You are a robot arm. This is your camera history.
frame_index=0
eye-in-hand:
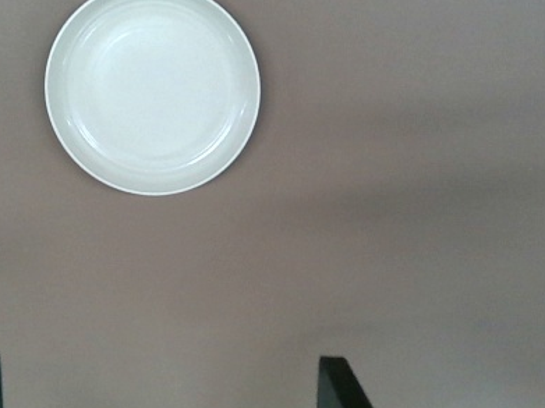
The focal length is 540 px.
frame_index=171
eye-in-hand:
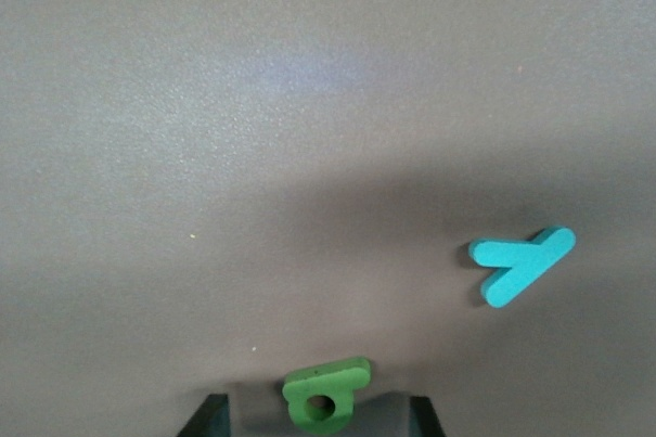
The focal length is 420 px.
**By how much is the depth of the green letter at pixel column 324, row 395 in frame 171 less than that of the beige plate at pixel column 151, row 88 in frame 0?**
0.367 m

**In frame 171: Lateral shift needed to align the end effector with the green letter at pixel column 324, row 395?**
Right: 0.002 m

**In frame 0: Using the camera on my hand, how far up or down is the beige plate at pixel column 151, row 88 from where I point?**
Up: 0.098 m

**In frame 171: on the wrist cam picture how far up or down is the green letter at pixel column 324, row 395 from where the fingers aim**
Up: 0.013 m

